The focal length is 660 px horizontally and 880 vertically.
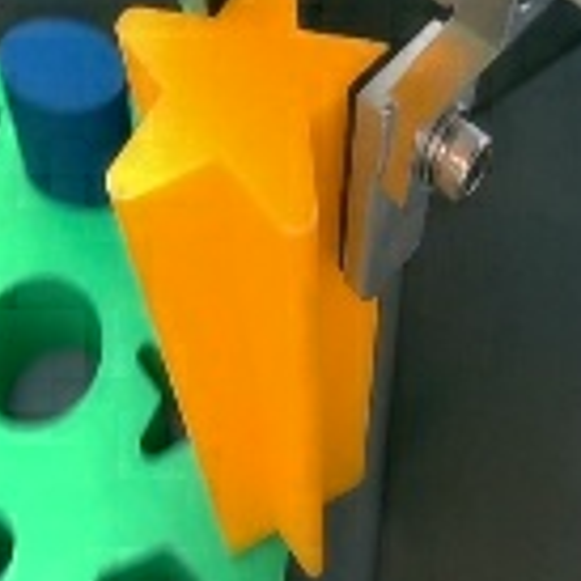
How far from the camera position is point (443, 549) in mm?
275

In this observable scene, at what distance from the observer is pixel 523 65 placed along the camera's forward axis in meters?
0.350

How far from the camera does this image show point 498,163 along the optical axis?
343 millimetres

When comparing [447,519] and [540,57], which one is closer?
[447,519]

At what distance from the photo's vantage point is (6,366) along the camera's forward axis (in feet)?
0.979

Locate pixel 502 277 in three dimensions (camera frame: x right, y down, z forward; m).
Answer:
(0.099, -0.004, 0.311)

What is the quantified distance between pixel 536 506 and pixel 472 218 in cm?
12.5

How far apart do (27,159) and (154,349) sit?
8.5 centimetres

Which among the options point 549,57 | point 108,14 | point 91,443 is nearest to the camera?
point 91,443

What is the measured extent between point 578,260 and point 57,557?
230 mm

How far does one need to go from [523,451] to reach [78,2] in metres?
0.298

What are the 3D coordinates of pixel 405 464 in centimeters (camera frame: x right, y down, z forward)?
(5.3, 6.1, 30.8)

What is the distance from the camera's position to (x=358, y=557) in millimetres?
300

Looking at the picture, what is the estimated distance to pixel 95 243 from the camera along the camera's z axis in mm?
292

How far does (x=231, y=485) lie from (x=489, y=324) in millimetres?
164

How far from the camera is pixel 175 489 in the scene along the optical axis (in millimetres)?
254

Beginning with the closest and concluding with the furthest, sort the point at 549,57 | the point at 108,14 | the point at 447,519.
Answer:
1. the point at 447,519
2. the point at 549,57
3. the point at 108,14

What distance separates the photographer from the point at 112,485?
0.251 metres

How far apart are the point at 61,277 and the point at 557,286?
21.4cm

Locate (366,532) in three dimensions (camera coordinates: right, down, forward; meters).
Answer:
(0.035, 0.084, 0.305)

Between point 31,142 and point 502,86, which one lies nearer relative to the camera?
point 31,142

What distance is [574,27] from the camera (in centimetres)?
33.5

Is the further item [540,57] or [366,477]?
[540,57]
